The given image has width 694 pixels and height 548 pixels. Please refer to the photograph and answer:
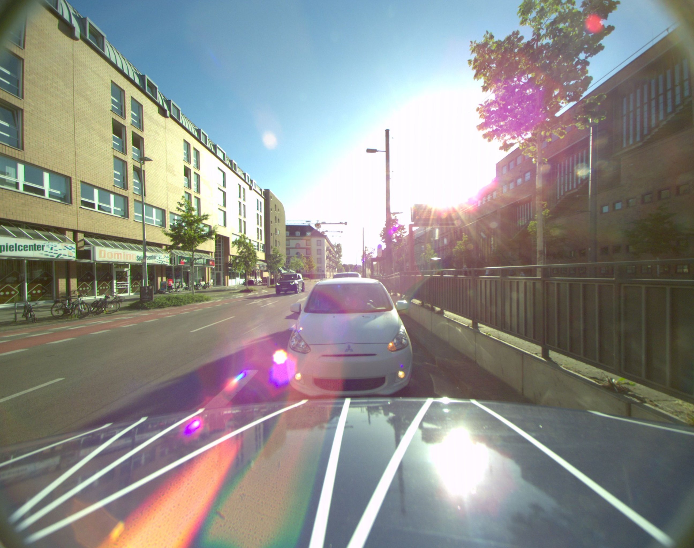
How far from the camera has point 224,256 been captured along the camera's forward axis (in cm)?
3546

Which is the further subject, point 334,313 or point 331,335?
point 334,313

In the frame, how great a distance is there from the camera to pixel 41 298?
47.4 ft

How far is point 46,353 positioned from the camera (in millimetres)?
6038

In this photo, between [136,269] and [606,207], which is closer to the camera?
[136,269]

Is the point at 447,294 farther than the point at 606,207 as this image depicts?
No

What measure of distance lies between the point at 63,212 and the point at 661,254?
147ft

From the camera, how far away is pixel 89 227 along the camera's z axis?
16341 mm

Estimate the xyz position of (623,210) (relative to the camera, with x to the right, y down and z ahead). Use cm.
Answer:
(2702, -647, 2394)

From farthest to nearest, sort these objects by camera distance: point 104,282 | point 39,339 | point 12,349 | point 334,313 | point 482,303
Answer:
point 104,282
point 39,339
point 12,349
point 334,313
point 482,303

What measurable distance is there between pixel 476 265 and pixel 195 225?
169ft

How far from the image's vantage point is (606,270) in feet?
85.8

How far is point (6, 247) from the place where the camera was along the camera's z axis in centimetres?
1203

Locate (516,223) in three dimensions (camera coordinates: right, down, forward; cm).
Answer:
(2858, -912, 4147)

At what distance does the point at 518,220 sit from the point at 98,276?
53.0 m

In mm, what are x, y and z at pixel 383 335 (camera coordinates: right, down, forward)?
(455, 762, 3156)

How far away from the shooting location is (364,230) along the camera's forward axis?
144 ft

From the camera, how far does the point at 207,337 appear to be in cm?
711

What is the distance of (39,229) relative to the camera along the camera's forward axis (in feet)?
47.9

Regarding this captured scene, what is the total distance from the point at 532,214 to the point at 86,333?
1830 inches

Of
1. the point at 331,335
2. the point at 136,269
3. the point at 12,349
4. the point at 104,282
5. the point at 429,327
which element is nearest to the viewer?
the point at 331,335

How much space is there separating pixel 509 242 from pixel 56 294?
55.0 m

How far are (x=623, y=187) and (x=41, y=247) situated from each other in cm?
4567
